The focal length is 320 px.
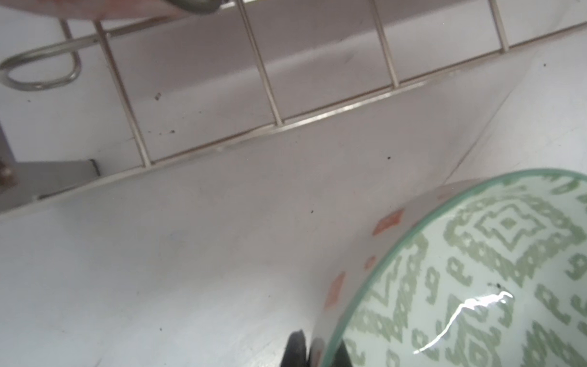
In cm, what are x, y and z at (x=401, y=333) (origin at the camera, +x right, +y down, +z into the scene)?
(4.5, 5.8, 13.4)

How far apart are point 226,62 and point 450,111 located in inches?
3.90

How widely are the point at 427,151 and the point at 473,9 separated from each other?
0.063 meters

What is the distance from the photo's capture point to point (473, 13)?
136mm

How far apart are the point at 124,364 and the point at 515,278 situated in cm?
16.1

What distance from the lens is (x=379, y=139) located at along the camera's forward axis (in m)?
0.138

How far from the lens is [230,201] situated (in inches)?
5.39

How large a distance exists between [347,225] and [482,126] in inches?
2.95

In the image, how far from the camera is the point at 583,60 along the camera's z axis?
0.141 meters

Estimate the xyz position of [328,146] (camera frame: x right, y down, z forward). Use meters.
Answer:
(0.015, -0.015, 0.137)

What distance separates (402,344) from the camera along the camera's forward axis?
0.441 ft

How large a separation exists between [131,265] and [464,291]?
0.138 meters

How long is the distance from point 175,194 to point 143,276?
1.33 inches

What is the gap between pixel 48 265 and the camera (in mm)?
135

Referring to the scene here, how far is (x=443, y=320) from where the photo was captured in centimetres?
13.6

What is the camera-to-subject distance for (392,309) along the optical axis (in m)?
0.133

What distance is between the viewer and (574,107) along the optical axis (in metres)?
0.143

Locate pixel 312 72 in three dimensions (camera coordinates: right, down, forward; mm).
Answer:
(8, -44, 134)
